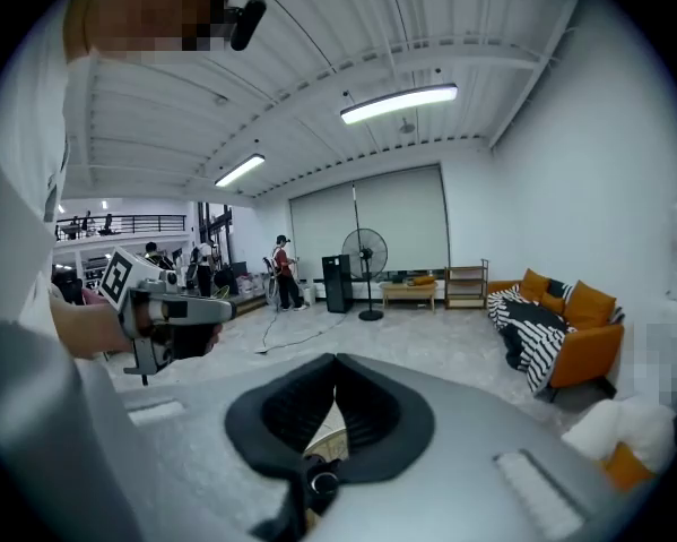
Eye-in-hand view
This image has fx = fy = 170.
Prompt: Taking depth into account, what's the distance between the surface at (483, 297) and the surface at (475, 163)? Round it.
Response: 2.4 metres.

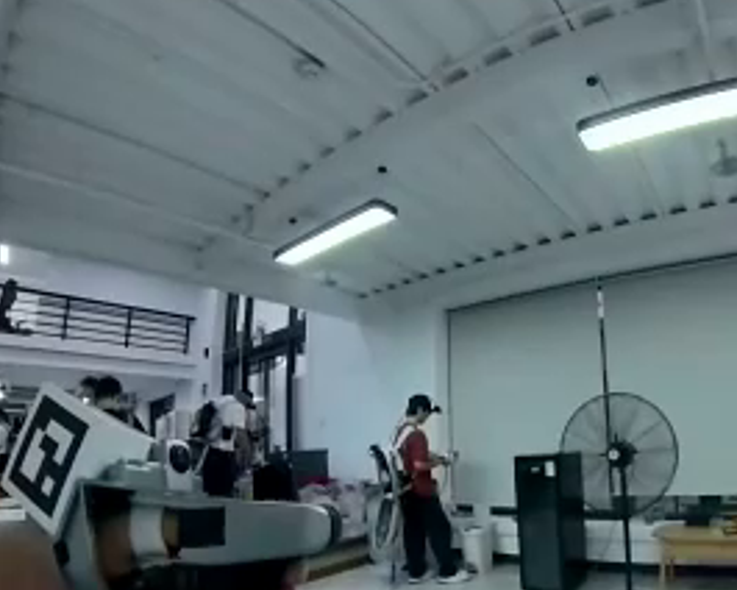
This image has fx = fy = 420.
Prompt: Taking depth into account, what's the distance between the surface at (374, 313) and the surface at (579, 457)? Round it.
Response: 3.2 metres.

